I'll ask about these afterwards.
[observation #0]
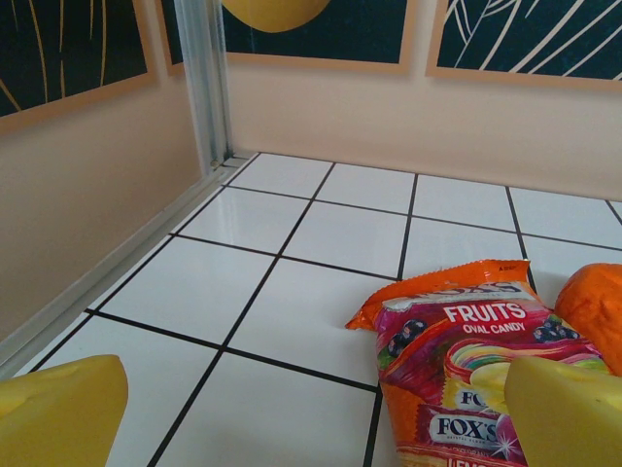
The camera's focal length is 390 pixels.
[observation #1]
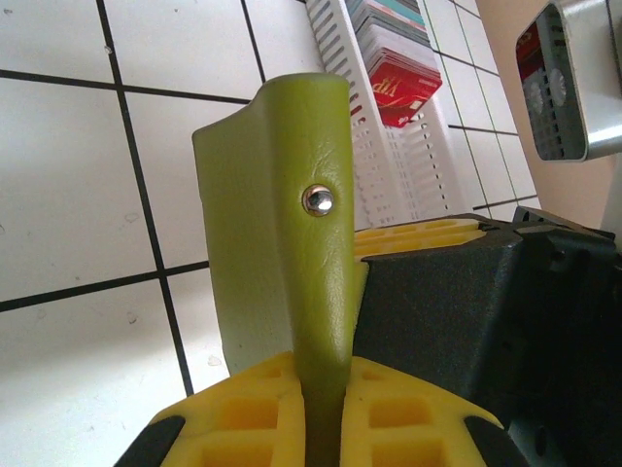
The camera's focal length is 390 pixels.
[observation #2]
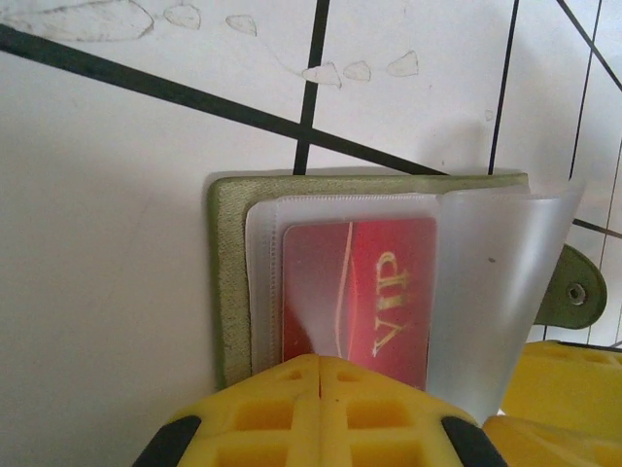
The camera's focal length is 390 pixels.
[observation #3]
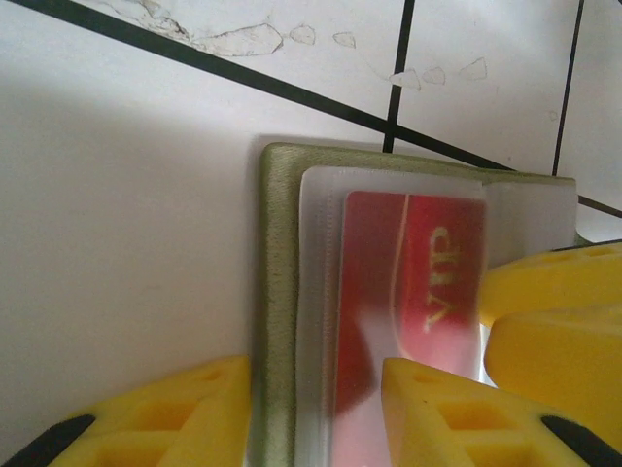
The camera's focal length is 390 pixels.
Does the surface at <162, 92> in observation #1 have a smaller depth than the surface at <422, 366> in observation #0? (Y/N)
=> N
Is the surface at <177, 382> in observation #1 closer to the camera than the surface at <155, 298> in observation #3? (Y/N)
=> N
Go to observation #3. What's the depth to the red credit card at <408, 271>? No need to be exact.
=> 11 centimeters
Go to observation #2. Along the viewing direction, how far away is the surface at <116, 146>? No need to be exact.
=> 7 centimeters
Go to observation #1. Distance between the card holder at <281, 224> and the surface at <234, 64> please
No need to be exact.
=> 22 centimeters
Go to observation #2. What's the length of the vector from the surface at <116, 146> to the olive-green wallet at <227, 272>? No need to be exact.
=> 3 centimeters
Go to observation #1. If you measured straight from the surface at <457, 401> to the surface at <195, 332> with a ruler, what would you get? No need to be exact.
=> 15 centimeters
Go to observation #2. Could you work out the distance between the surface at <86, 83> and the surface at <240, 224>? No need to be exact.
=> 4 centimeters
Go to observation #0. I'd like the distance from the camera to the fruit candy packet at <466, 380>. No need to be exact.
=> 17 centimeters
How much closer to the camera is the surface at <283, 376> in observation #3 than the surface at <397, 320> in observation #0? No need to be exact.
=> 11 centimeters
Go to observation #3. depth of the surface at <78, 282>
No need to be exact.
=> 7 centimeters
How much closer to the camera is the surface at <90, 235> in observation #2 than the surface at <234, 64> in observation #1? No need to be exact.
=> 19 centimeters
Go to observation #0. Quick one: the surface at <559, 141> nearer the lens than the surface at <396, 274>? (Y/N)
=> N
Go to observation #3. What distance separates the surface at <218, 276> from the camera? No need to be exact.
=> 9 centimeters
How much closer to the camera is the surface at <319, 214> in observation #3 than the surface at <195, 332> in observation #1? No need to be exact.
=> 10 centimeters
